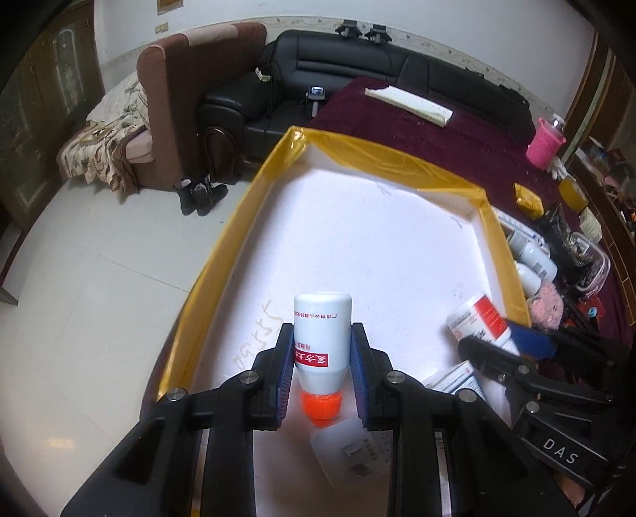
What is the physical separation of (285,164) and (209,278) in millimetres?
133

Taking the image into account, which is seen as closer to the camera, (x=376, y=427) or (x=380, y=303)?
(x=376, y=427)

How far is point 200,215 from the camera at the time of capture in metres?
1.13

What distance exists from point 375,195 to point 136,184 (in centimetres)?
159.1

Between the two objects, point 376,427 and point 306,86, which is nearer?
point 376,427

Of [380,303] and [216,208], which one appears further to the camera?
[216,208]

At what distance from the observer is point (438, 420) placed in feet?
0.20

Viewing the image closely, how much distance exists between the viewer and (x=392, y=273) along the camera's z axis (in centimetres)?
17.7

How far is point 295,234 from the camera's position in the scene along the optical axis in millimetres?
183

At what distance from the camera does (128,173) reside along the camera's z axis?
1.04m

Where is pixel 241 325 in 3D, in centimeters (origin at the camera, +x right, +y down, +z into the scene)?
(-4.7, 3.4, 14.0)

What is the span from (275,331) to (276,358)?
0.05 meters

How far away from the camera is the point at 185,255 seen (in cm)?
100.5

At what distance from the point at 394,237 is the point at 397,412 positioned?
0.508 feet

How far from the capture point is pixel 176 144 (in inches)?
35.77

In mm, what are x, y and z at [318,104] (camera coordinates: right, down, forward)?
(-4, -795, 992)

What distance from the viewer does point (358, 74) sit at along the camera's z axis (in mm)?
1039

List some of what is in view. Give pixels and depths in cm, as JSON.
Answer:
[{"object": "white plug", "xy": [354, 453], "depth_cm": 9.0}, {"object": "big white tray", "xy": [373, 254], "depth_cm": 18.3}, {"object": "small white bottle", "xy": [321, 341], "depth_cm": 10.2}]
